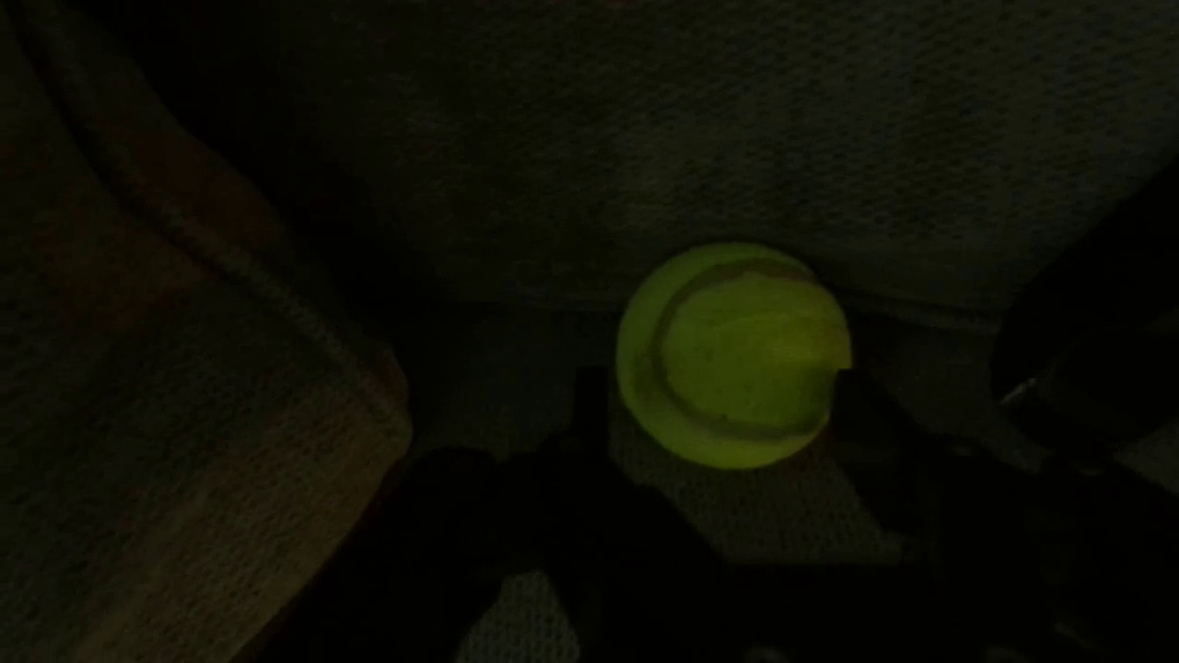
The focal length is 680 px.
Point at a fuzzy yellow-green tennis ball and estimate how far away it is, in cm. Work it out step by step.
Location: (734, 343)
Opposite edges: (687, 458), (774, 251)
Size in the image = √((774 - 687)² + (458 - 251)²) = 225 px
Real size ≈ 5.9 cm
Depth = focal length · real size / size in the image = 680 · 5.9 / 225 = 17.8 cm
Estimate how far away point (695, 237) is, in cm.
18.9
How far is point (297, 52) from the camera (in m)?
0.18
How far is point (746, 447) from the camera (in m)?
0.18
